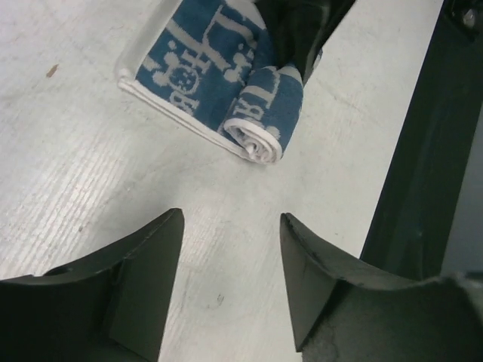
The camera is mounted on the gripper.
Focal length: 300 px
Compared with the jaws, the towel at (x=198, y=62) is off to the left.
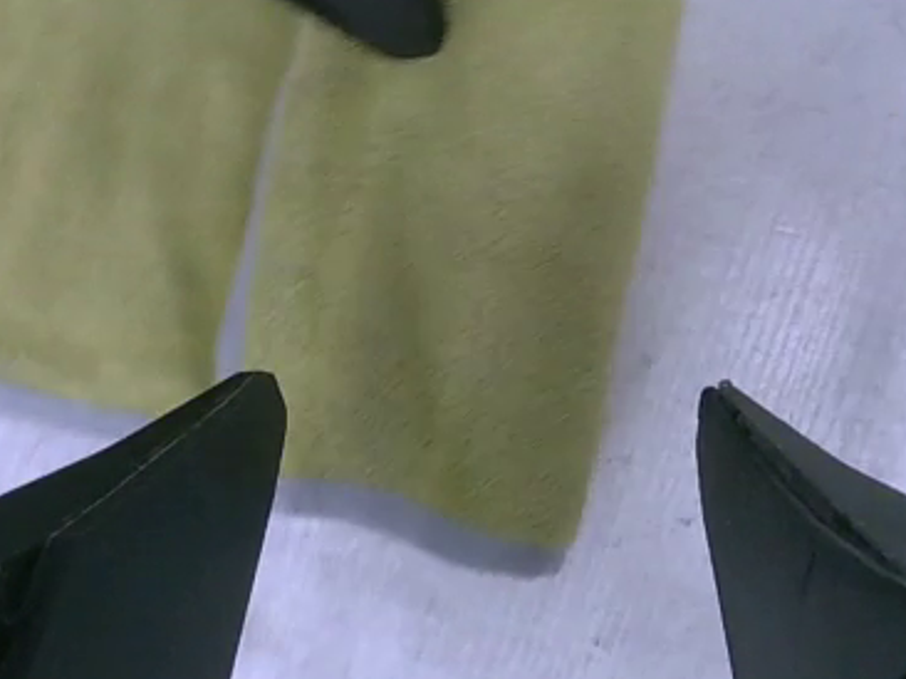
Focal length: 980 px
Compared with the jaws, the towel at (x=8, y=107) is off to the left.
